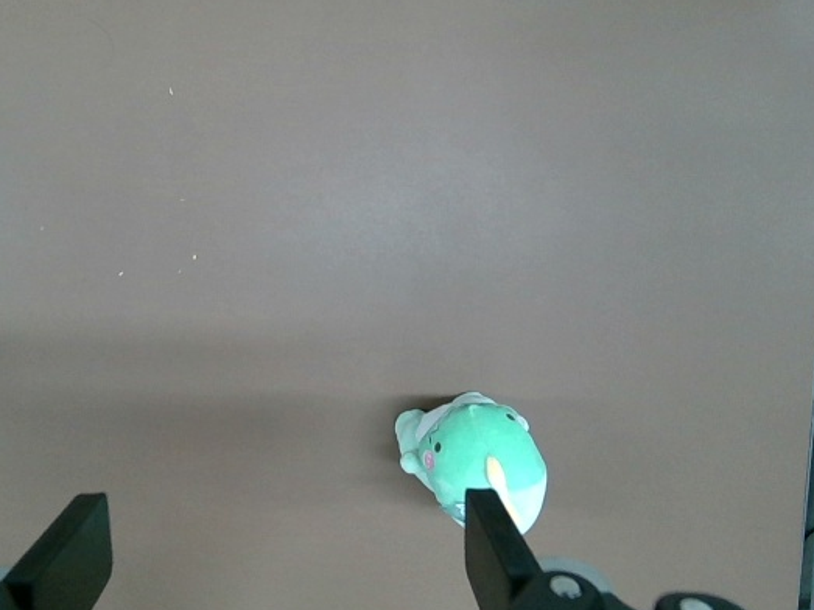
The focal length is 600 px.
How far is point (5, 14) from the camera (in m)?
0.64
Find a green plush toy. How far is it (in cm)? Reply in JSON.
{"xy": [473, 442], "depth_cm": 49.5}
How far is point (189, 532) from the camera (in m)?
0.67
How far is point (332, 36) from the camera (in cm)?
64.2
